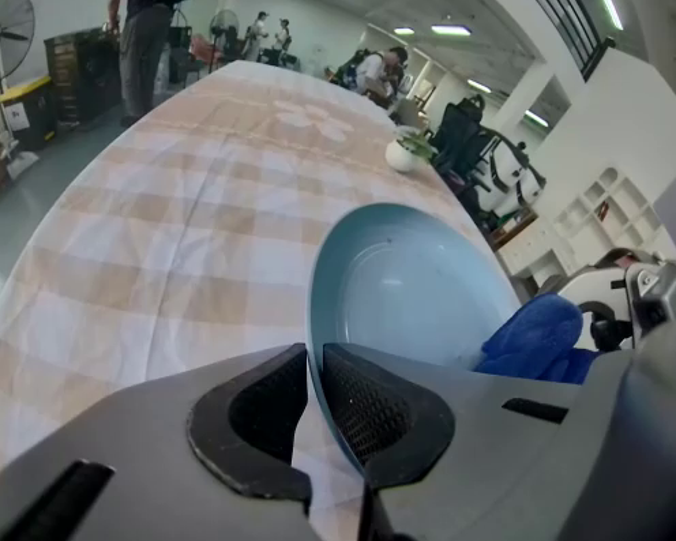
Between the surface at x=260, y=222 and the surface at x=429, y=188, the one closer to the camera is the surface at x=260, y=222.
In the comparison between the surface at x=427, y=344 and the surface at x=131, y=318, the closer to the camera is the surface at x=131, y=318.
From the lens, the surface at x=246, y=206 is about 165 millimeters away.
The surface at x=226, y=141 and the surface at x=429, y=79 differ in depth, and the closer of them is the surface at x=226, y=141.
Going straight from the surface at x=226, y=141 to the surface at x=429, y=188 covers 364 millimeters.
